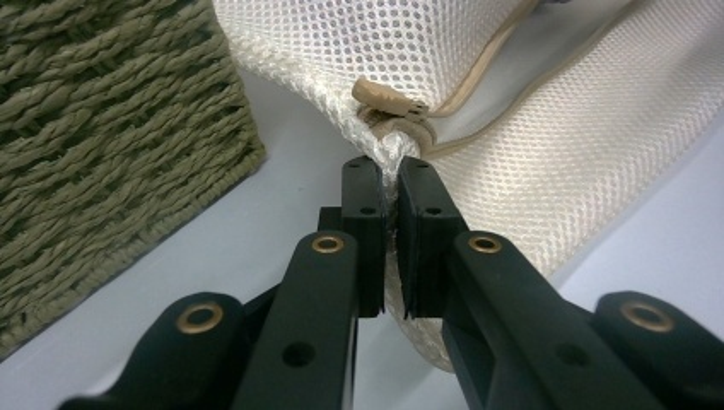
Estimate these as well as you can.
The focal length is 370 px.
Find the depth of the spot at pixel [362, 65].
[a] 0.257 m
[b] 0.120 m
[b]

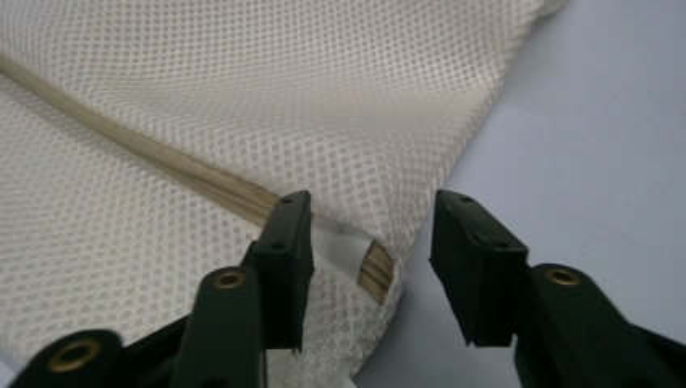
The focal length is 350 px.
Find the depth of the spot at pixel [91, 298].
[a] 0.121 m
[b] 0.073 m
[a]

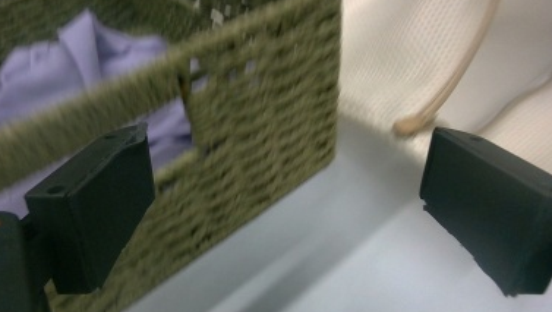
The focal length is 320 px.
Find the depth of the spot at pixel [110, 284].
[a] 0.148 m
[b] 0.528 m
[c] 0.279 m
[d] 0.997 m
[a]

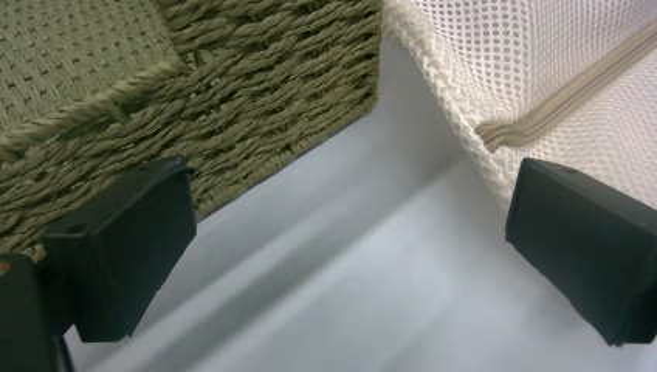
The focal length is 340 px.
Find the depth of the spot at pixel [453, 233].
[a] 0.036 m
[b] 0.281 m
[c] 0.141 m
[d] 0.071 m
[c]

